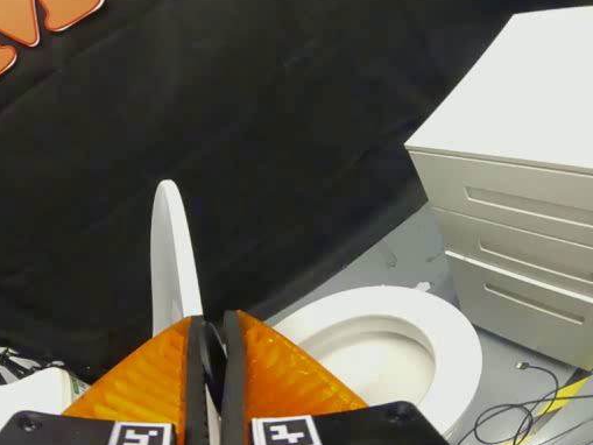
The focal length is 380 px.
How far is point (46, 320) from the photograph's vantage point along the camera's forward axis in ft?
3.636

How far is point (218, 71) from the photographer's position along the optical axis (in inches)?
39.15

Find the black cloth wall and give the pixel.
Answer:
[272, 22]

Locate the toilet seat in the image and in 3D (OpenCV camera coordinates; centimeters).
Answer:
[446, 337], at (24.4, 21.2, 55.0)

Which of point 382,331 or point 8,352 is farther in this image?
point 8,352

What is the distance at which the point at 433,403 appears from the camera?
0.474m

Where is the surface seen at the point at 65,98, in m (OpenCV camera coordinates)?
(-0.596, -0.363, 0.813)

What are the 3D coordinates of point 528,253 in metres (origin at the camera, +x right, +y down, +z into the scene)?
(0.424, 0.081, 0.600)

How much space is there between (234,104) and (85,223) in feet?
1.976

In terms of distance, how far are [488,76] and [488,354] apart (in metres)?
0.830

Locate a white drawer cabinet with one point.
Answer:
[551,220]

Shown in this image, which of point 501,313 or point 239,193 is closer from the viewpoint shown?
point 501,313

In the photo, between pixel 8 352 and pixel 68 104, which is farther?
pixel 8 352

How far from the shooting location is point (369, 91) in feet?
4.174

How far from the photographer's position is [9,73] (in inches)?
27.73

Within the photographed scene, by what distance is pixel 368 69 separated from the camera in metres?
1.233

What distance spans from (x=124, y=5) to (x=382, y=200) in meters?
1.219

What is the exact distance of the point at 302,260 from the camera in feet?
4.783

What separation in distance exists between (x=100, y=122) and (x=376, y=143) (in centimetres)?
96.0

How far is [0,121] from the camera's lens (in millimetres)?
744
